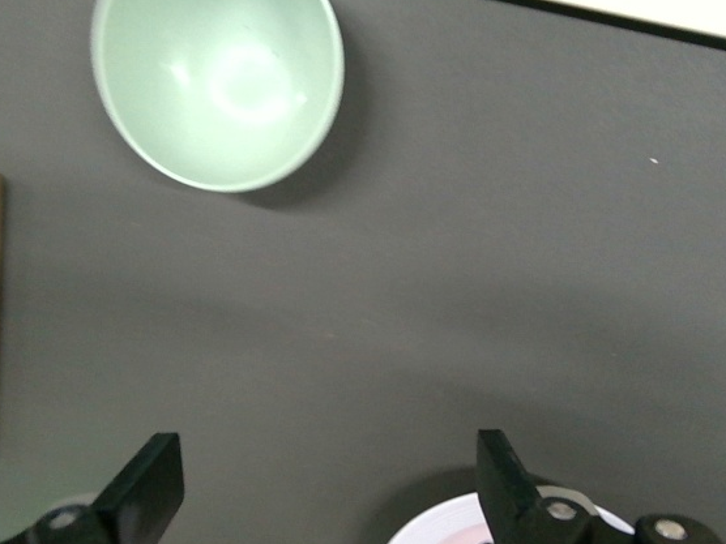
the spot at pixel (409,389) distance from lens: 368 millimeters
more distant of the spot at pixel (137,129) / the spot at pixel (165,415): the spot at pixel (165,415)
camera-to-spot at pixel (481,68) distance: 306 millimeters
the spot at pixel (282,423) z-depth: 385 millimeters
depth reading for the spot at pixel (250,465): 398 millimeters
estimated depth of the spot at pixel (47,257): 366 millimeters
